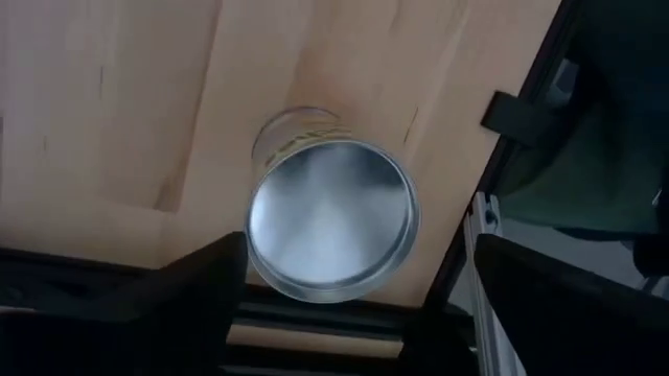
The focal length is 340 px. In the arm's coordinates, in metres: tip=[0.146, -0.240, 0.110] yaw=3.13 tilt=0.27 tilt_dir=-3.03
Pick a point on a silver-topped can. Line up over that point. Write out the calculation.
Silver-topped can: pixel (333, 217)
Where the gripper would land: (348, 224)
Error right in the picture ≈ -0.005 m
Error up in the picture ≈ 0.003 m
Picture right, in the arm's axes = (cos(yaw), sin(yaw)) = (cos(3.13), sin(3.13)) = (-1.000, 0.012)
Picture up, in the arm's axes = (-sin(yaw), cos(yaw)) = (-0.012, -1.000)
Move = error right × picture right + error up × picture up = -0.005 × (-1.000, 0.012) + 0.003 × (-0.012, -1.000) = (0.005, -0.003) m
New position = tip + move = (0.146, -0.240) + (0.005, -0.003) = (0.151, -0.243) m
Length of the move = √(0.005² + (-0.003)²) = 0.006 m
Lined up before the move (within 0.02 m)? 0.006 < 0.02, so yes
